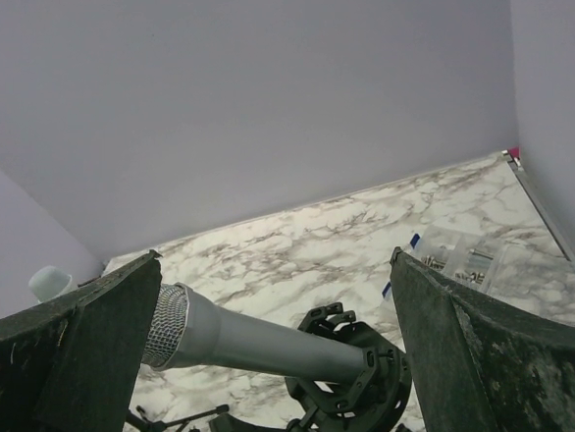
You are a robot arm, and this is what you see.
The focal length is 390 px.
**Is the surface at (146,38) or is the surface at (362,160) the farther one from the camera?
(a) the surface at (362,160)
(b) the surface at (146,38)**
a

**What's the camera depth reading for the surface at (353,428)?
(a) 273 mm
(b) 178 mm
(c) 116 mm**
a

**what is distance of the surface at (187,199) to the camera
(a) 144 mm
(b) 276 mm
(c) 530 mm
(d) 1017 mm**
d

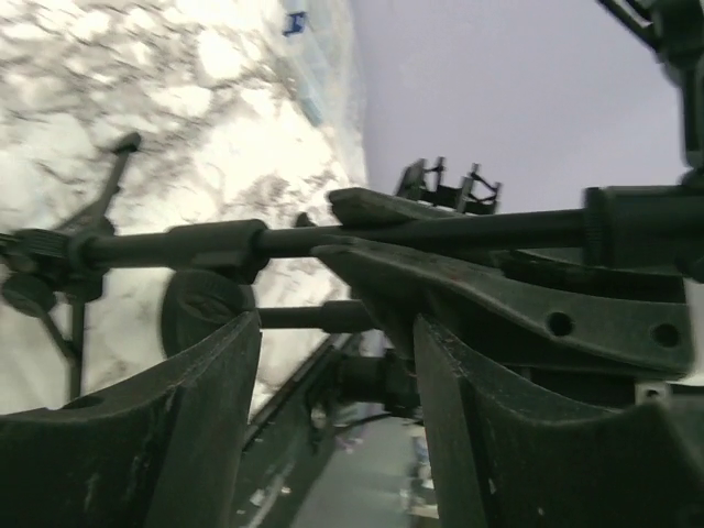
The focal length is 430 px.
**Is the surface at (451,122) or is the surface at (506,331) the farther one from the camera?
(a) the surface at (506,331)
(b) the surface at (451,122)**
b

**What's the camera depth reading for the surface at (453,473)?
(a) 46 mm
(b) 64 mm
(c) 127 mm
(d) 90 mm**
d

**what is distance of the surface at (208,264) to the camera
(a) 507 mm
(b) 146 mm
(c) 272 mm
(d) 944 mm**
b

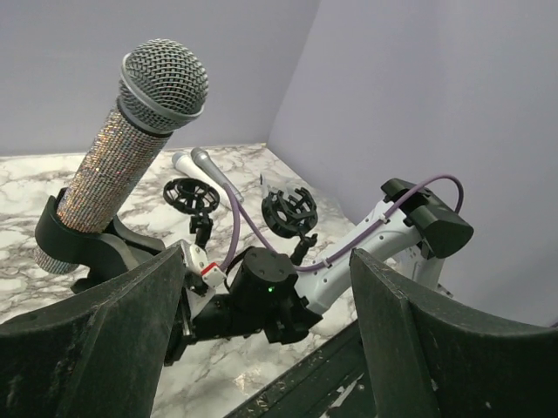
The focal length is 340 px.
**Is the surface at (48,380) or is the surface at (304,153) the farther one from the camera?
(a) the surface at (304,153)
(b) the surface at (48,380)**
a

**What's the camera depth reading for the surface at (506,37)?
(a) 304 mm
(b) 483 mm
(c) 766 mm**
c

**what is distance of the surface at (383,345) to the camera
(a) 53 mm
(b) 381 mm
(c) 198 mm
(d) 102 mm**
d

